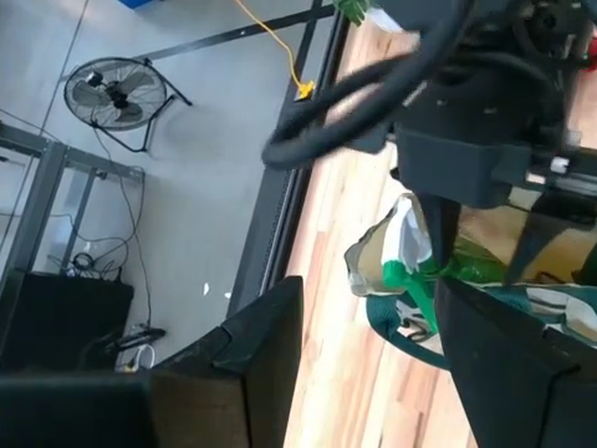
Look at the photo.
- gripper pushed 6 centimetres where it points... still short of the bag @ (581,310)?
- Yes.
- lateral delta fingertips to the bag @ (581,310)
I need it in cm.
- Right 13.6 centimetres.
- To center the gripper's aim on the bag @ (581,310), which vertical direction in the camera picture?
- Down.
